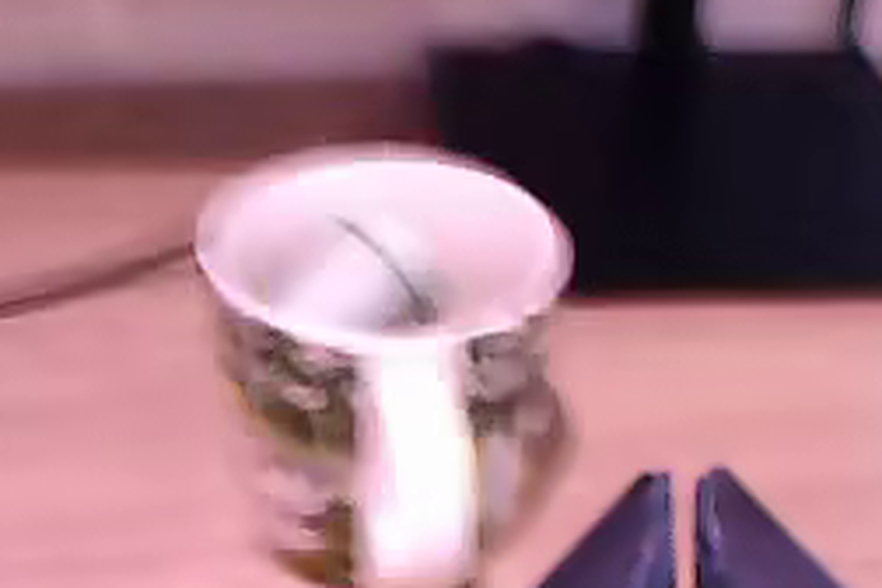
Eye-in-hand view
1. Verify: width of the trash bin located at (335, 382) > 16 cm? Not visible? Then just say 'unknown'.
unknown
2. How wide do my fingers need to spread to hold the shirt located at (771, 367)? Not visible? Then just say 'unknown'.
unknown
3. What would you say the width of the coffee cup located at (383, 358) is? Not visible? Then just say 'unknown'.
Looks like 7.1 cm.
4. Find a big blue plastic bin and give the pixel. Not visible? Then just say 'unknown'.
unknown
